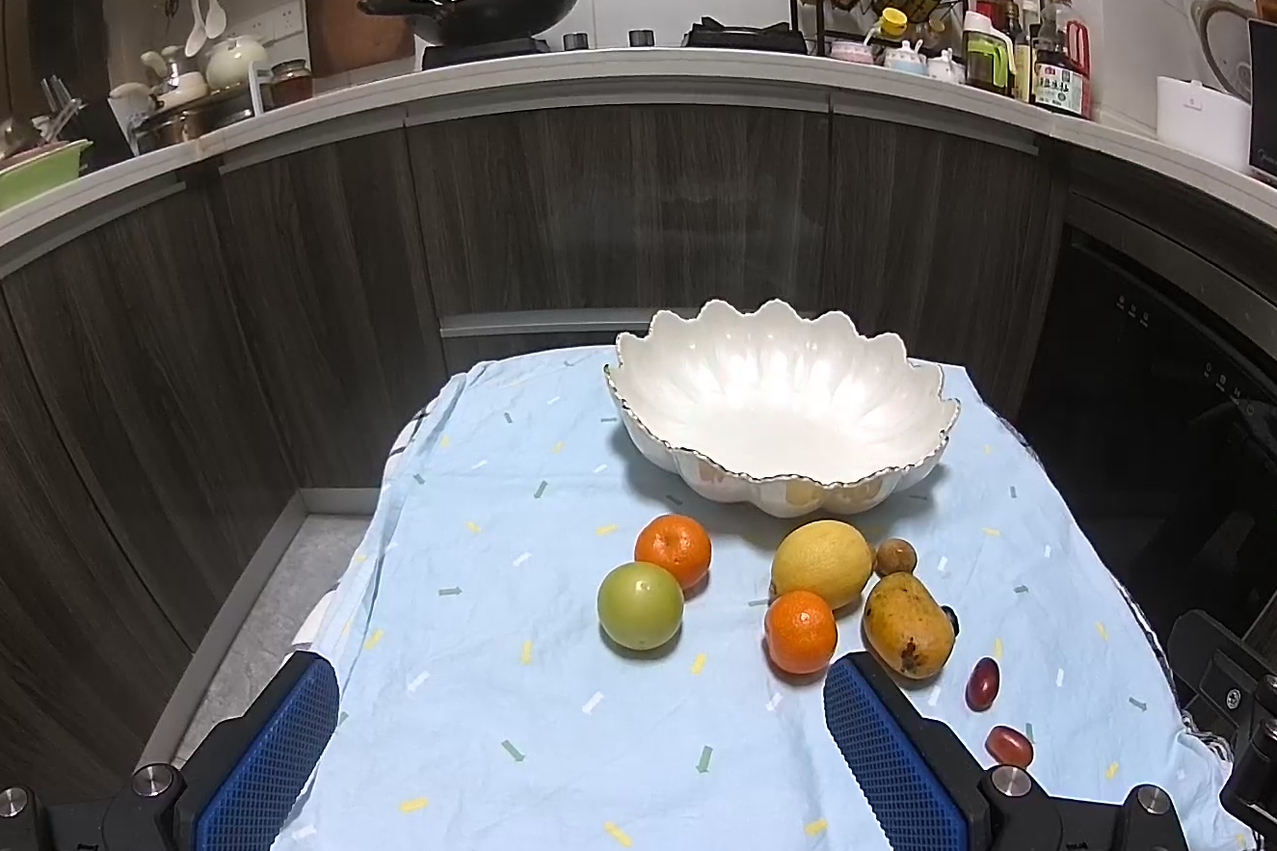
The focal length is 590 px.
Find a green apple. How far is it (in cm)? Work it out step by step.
Location: (638, 599)
Edges: (640, 563), (640, 650)
Size in the image = 650 − 563 = 87 px
Real size ≈ 4.6 cm
Depth = focal length × real size / size in the image = 590 × 4.6 / 87 = 31.2 cm
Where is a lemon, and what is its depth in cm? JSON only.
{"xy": [826, 561], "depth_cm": 30.7}
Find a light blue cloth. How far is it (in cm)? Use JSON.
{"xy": [526, 804], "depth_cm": 24.9}
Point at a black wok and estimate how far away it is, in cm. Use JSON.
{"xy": [516, 13], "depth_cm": 74.2}
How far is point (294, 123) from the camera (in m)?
0.663
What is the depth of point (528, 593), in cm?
35.9
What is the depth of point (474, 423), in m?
0.514
